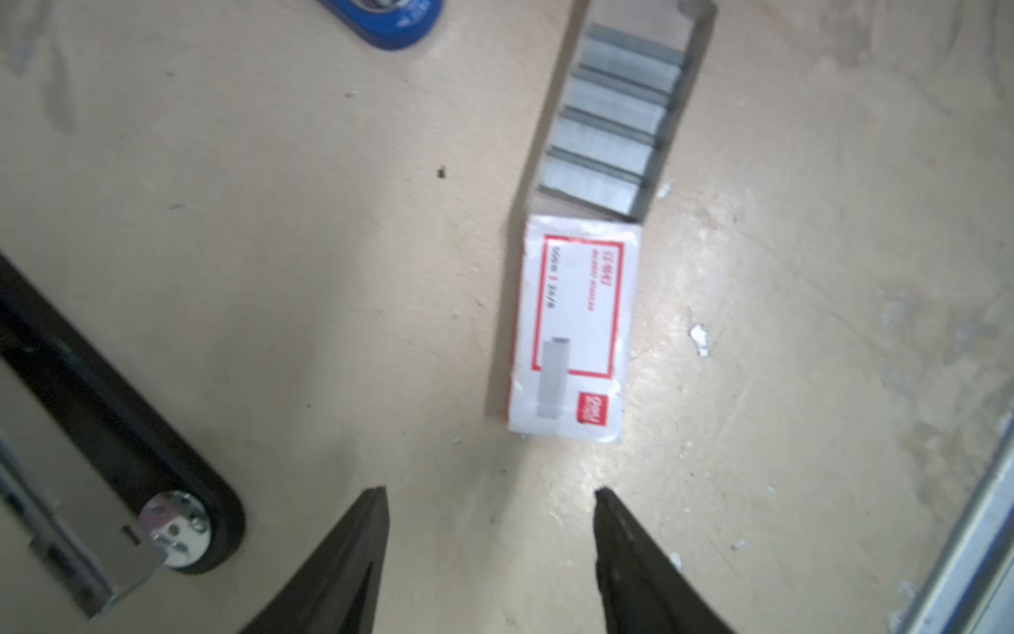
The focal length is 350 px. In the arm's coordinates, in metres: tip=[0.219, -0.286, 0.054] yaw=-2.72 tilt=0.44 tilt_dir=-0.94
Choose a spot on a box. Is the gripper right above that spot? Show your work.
Box: at (635, 45)
Where the gripper would land: (494, 444)
Offset right in the image: about 0.051 m
Offset up in the image: about 0.135 m
Image right, in the arm's axes = (cos(yaw), sin(yaw)) = (cos(-2.72), sin(-2.72)) = (-0.912, -0.409)
Image up, in the arm's axes = (-sin(yaw), cos(yaw)) = (0.409, -0.912)
Move = offset right * image right + offset up * image up = 0.051 * (-0.912, -0.409) + 0.135 * (0.409, -0.912) = (0.009, -0.144) m
Goal = tip + move = (0.219, -0.286) + (0.009, -0.144) = (0.228, -0.430) m
Length of the move = sqrt(0.009^2 + (-0.144)^2) = 0.144 m
Lined up (within 0.02 m)? 0.144 >= 0.02, so no
